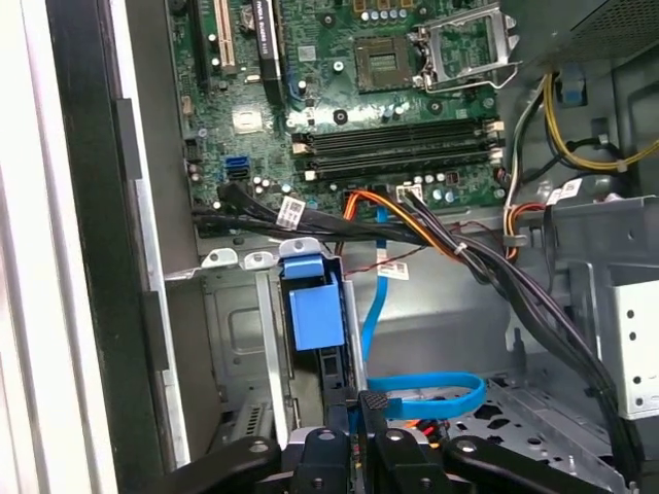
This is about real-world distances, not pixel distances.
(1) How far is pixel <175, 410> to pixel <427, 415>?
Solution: 0.102 meters
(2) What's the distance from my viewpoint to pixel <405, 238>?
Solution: 0.270 meters
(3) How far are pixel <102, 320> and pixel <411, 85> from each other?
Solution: 0.271 meters
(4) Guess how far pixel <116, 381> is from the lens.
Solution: 0.155 meters
